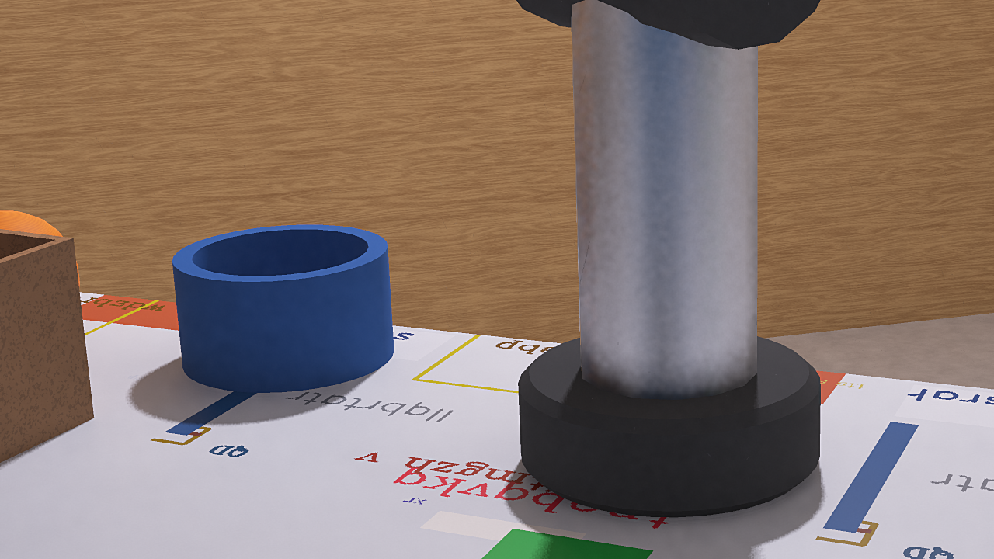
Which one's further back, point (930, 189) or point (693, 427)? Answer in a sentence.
Between point (930, 189) and point (693, 427), the one lying at greater depth is point (930, 189).
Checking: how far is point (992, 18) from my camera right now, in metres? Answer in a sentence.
By my estimate, point (992, 18) is 3.62m from the camera.
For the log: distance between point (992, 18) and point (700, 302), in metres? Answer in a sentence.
The vector from point (992, 18) to point (700, 302) has a length of 3.27m.
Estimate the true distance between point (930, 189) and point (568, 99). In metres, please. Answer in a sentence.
As the crow flies, point (930, 189) to point (568, 99) is 0.86m.
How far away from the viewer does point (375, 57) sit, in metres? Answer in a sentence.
Point (375, 57) has a depth from the camera of 3.36m.
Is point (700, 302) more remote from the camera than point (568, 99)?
no
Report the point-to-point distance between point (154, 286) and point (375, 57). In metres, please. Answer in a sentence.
Taking depth into account, point (154, 286) and point (375, 57) are 0.64m apart.
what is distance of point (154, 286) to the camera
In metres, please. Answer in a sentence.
The camera is separated from point (154, 286) by 3.39m.
